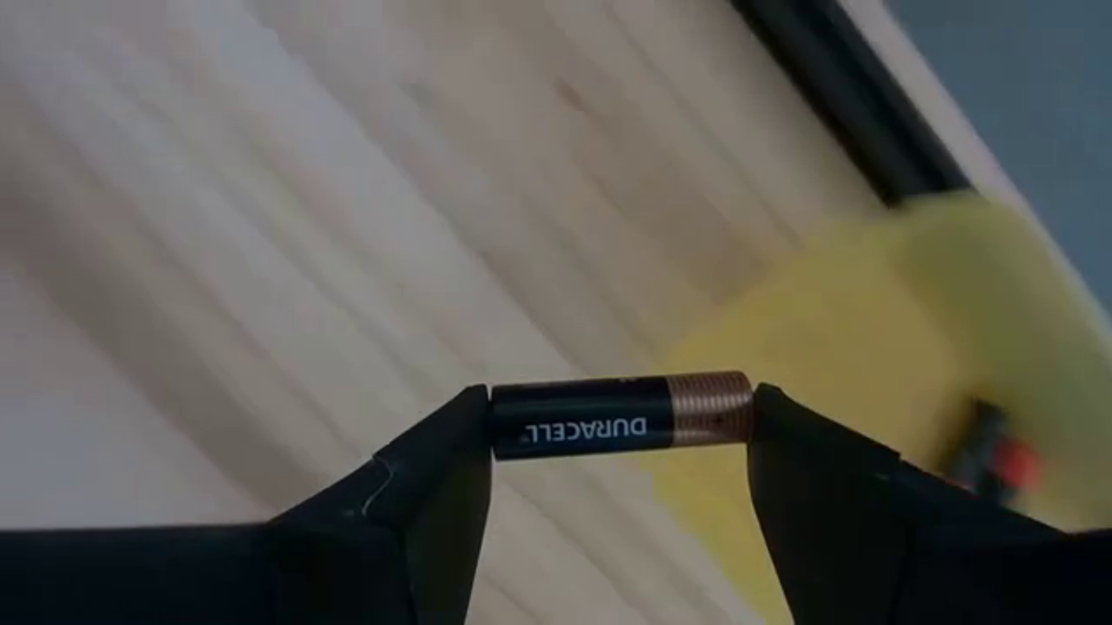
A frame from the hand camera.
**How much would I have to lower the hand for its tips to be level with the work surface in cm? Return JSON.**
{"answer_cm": 11.9}

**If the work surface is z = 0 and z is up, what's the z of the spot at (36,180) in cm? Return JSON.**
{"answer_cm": 0.0}

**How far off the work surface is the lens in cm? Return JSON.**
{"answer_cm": 22.4}

